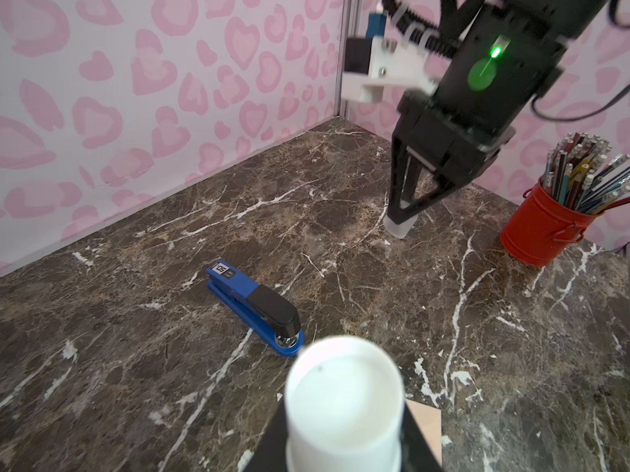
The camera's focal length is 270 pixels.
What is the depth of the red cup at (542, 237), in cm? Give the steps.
True size ≈ 10.8 cm
Opposite edges: (527, 263), (561, 205)
Apparent size = sqrt((561 - 527)^2 + (263 - 205)^2) = 67 px
Distance from the camera = focal length * true size / apparent size = 270 * 10.8 / 67 = 43.5 cm
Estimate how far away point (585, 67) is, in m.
0.461
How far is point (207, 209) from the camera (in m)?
0.457
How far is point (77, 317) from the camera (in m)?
0.318
